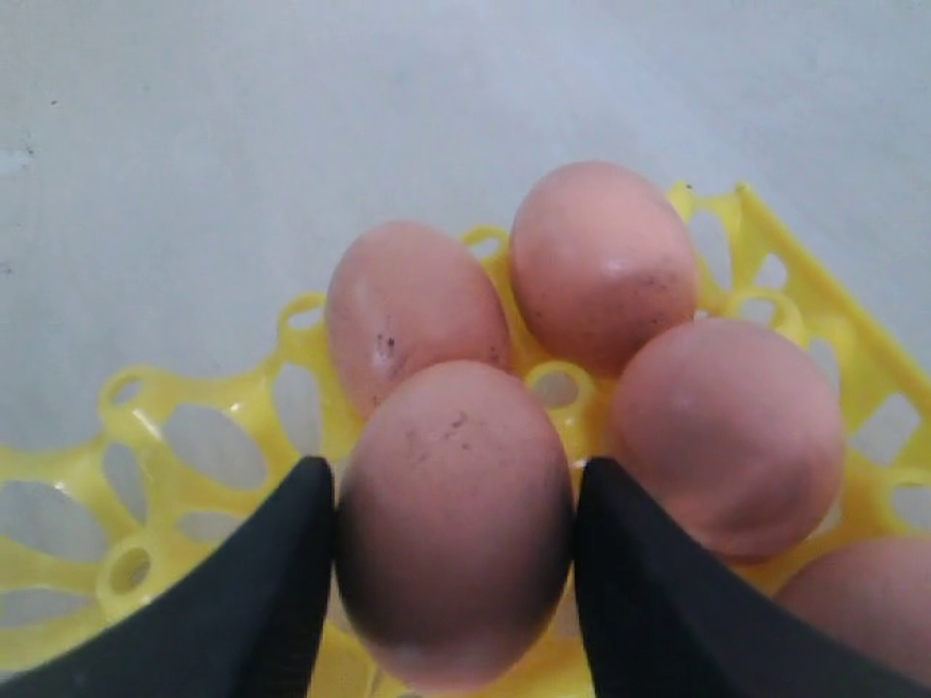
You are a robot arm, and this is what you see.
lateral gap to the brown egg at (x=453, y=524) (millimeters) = 1 to the left
